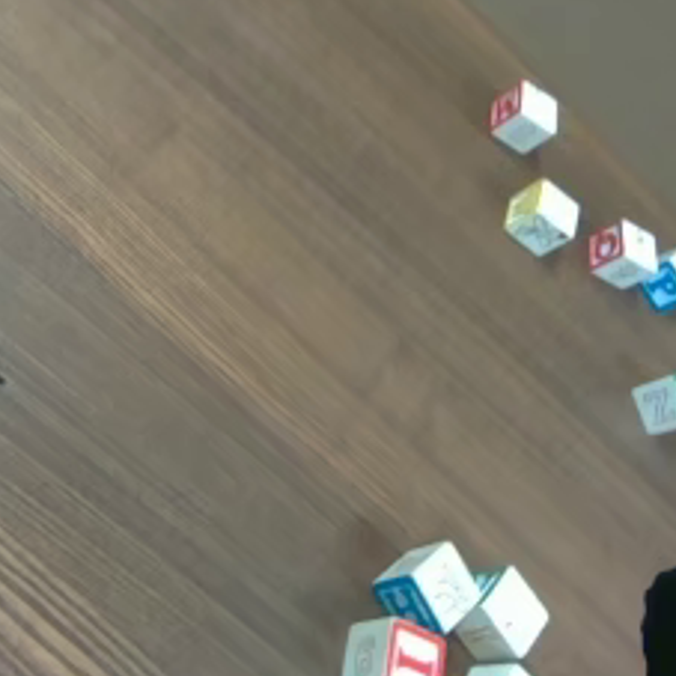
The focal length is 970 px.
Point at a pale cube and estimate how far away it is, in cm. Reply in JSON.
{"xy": [424, 588], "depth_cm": 41.7}
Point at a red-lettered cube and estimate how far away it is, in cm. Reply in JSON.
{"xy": [397, 653], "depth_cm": 39.7}
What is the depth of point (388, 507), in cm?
46.3
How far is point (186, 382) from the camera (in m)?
0.436
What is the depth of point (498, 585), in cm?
43.9
